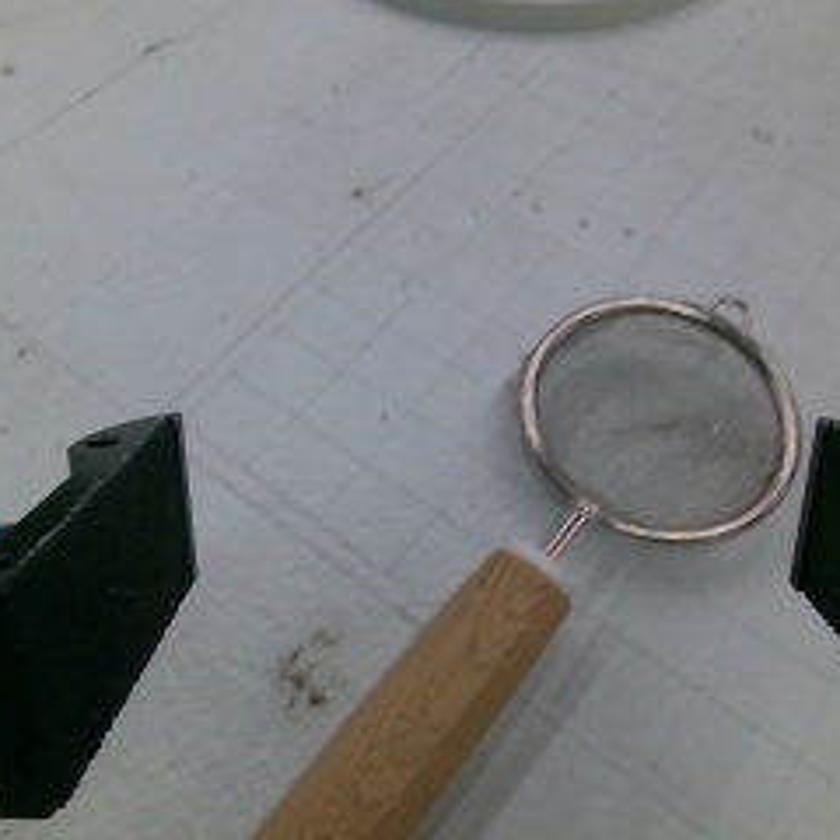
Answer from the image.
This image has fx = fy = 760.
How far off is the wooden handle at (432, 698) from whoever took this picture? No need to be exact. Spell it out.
fifteen centimetres

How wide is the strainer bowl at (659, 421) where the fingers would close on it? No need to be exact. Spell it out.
eight centimetres

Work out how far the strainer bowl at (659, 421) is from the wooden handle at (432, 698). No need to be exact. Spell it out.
ten centimetres

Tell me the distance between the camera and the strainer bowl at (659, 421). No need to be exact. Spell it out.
twenty-one centimetres

